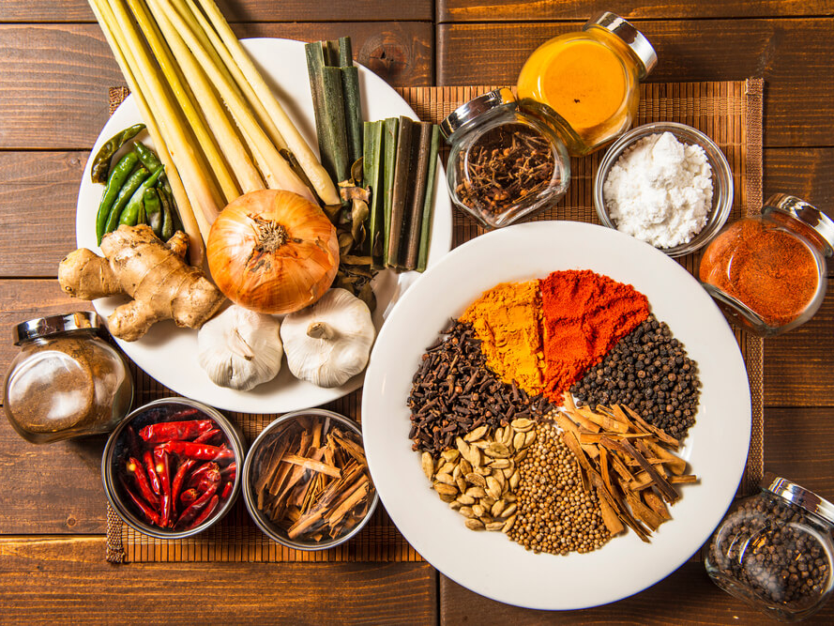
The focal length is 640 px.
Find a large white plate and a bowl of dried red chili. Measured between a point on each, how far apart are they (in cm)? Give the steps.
Large white plate: at (494, 548), depth ≈ 41.6 cm
Bowl of dried red chili: at (173, 467), depth ≈ 43.2 cm
Gap in the image plane ≈ 22.1 cm
Depth gap = 43.2 - 41.6 = 1.6 cm
Distance = sqrt(gap in the image plane^2 + depth gap^2) = sqrt(22.1^2 + 1.6^2) = 22.2 cm
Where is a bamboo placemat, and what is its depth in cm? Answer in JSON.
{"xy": [435, 102], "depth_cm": 44.7}
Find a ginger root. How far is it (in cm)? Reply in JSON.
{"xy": [142, 281], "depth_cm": 40.4}
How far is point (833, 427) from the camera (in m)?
0.46
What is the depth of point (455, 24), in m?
0.46
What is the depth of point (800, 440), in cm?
46.0
